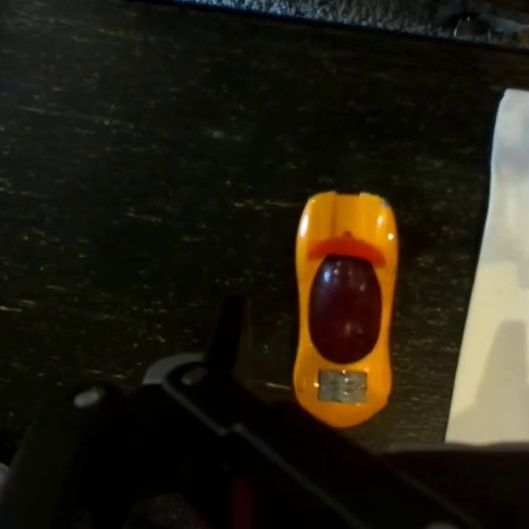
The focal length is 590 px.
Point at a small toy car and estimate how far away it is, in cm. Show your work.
Position in the image: (345, 394)
Endpoints: (299, 308), (391, 310)
Apparent size = sqrt((391 - 299)^2 + (310 - 308)^2) = 92 px
Real size ≈ 2.7 cm
Depth = focal length * real size / apparent size = 590 * 2.7 / 92 = 17.3 cm
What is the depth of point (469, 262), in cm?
18.7
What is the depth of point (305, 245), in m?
0.178
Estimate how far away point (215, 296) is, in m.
0.193
